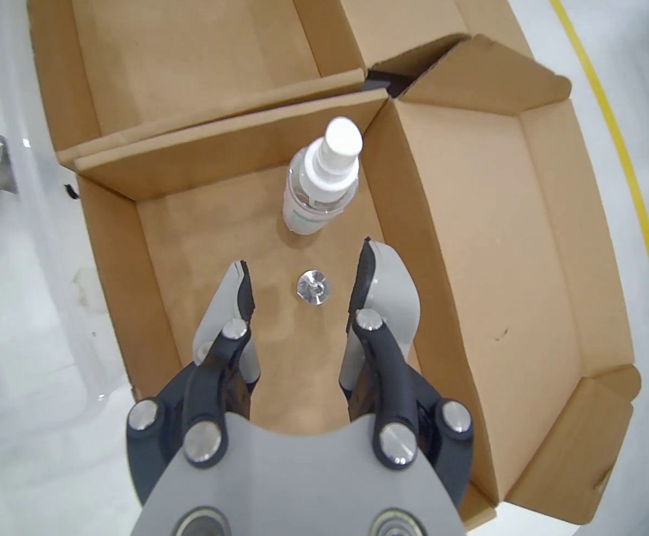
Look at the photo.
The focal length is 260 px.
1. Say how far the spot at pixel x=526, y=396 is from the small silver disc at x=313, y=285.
8.3 inches
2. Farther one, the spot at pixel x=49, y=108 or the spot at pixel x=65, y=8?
The spot at pixel x=65, y=8
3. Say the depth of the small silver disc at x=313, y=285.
9.1 inches
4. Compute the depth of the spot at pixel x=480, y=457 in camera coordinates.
8.0 inches
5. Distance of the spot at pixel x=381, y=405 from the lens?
2.6 inches
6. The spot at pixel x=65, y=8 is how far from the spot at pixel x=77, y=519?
18.3 inches
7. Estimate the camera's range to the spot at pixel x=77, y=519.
8.1 inches
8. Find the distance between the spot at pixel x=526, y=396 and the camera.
8.8 inches
